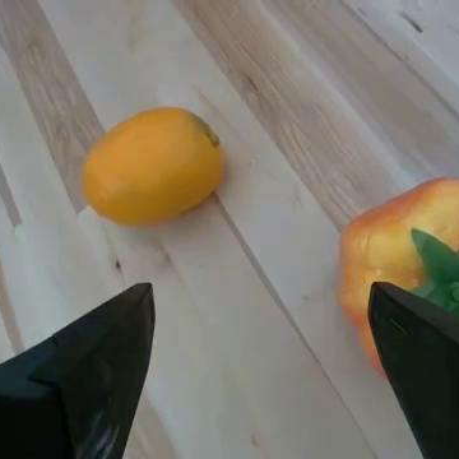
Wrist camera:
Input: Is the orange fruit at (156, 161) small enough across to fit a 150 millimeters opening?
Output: yes
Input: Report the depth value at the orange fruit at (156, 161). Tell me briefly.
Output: The orange fruit at (156, 161) sits 0.202 meters from the camera.
